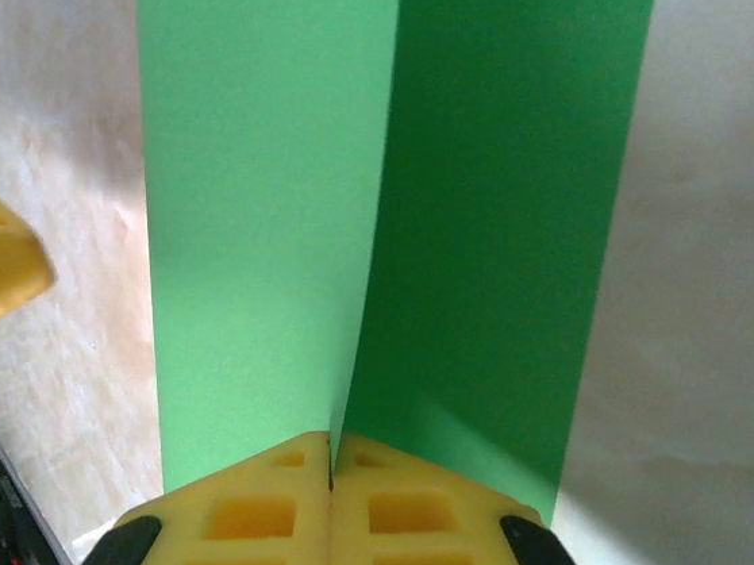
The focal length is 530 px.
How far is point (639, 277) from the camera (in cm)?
7.7
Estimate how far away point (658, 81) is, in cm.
7.1
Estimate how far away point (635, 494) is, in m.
0.082
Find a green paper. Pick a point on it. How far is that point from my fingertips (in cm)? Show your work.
Where the fingertips would meet: pixel (328, 460), depth ~ 9.3 cm
Green paper: pixel (523, 23), depth ~ 7.9 cm
Forward = object depth - fingertip depth = 7.9 - 9.3 = -1.4 cm
Right of the fingertips ~ 2.9 cm
Down from the fingertips ~ -7.1 cm
Distance = sqrt(forward**2 + right**2 + down**2) = sqrt((-1.4)**2 + 2.9**2 + (-7.1)**2) = 7.8 cm
